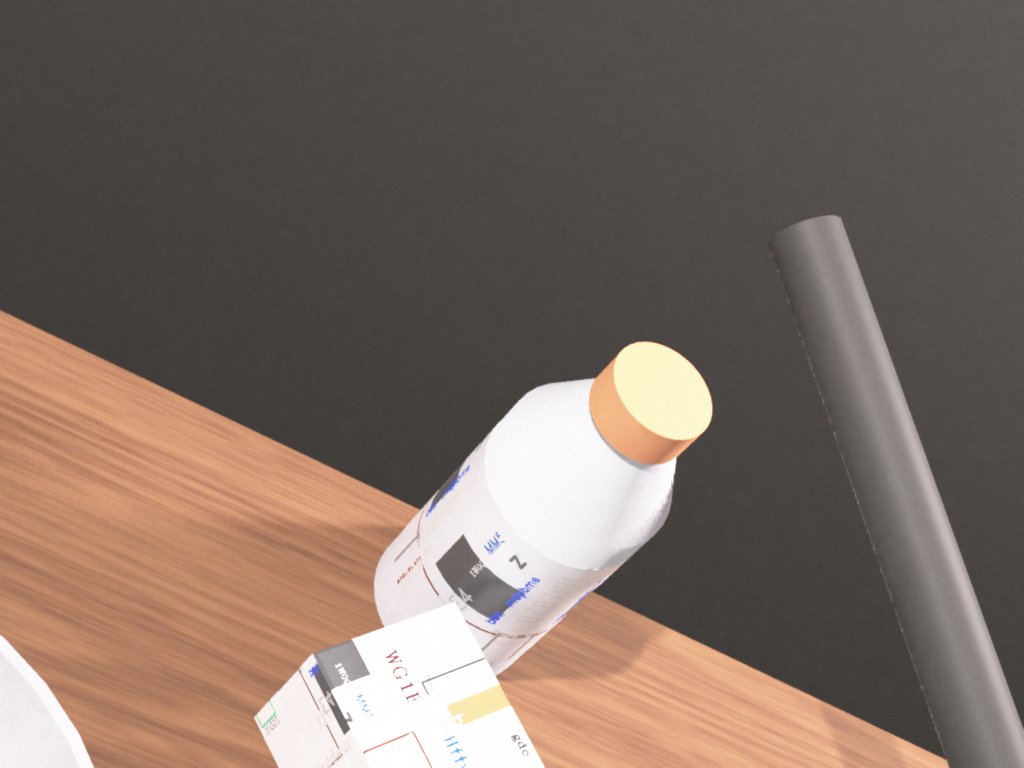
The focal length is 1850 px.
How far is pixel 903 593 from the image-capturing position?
50.1cm

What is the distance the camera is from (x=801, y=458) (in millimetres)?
1012

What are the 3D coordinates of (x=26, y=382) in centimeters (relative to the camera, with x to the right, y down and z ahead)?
(-14.3, 0.0, 54.4)

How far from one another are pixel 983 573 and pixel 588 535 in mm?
618

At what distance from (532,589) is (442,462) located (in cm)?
56.0

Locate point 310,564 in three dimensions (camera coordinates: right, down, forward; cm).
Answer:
(-6.1, 5.4, 55.6)

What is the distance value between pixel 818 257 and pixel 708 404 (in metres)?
0.06

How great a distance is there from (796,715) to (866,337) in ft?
0.52

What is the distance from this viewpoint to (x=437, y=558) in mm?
529

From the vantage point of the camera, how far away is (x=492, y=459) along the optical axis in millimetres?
506

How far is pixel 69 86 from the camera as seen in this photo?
909 millimetres

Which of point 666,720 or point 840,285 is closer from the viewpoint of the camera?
point 840,285

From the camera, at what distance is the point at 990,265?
34.78 inches

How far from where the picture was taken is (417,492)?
1.10 metres

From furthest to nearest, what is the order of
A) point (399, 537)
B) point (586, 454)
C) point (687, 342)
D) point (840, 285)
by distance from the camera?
1. point (687, 342)
2. point (399, 537)
3. point (840, 285)
4. point (586, 454)

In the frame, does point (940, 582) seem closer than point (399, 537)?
Yes

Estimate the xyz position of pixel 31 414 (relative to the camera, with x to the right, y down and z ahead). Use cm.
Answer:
(-14.0, 0.9, 53.9)

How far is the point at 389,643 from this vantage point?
50.1cm

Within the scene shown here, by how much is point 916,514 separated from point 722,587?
2.020 ft

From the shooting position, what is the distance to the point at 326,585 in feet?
1.82

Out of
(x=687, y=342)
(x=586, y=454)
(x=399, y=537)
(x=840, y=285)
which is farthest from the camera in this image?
(x=687, y=342)

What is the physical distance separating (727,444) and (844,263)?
19.61 inches

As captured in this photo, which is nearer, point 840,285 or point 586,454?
point 586,454
